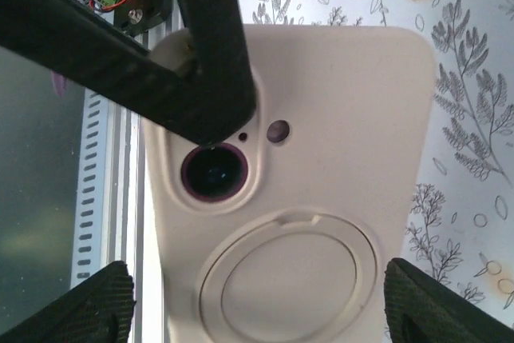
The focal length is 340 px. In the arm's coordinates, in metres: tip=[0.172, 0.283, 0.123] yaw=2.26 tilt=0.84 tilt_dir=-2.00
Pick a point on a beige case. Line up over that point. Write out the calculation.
Beige case: pixel (274, 255)
Spot straight below the gripper: (261, 282)
Offset right in the image: about 0.004 m
Offset up in the image: about 0.007 m
Image right, in the arm's axes = (cos(yaw), sin(yaw)) = (cos(2.26), sin(2.26)) = (-0.636, 0.772)
Image up, in the arm's axes = (-sin(yaw), cos(yaw)) = (-0.772, -0.636)
Move = offset right * image right + offset up * image up = 0.004 * (-0.636, 0.772) + 0.007 * (-0.772, -0.636) = (-0.008, -0.001) m
Target = tip + move = (0.172, 0.283) + (-0.008, -0.001) = (0.164, 0.282) m
Distance to move = sqrt((-0.008)^2 + (-0.001)^2) = 0.008 m
Lined up already (within 0.02 m)? 0.008 < 0.02, so yes
